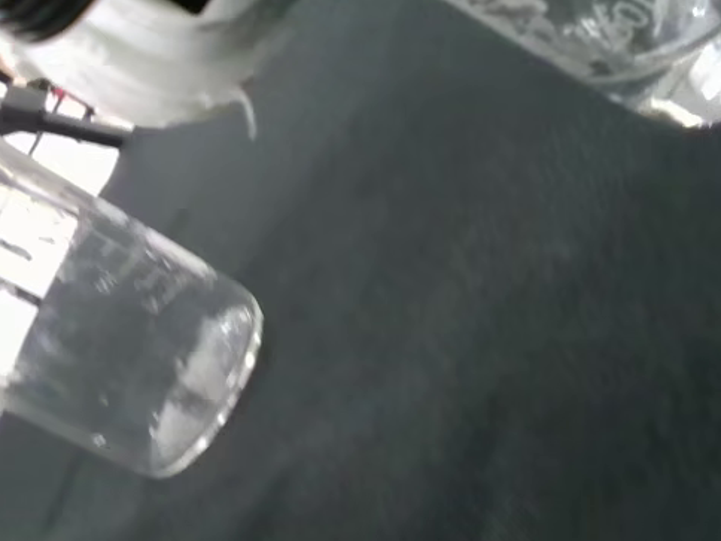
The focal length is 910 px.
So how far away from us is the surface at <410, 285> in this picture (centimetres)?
I'd estimate 20.8cm.
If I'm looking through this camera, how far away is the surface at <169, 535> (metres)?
Somewhere near 0.242m.
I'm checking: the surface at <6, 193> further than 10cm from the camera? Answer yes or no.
yes
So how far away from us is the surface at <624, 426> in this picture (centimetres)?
It's 13.3cm away.
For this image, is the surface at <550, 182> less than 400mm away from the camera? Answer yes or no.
yes
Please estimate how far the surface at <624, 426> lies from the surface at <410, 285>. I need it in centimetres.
Around 8.2cm.
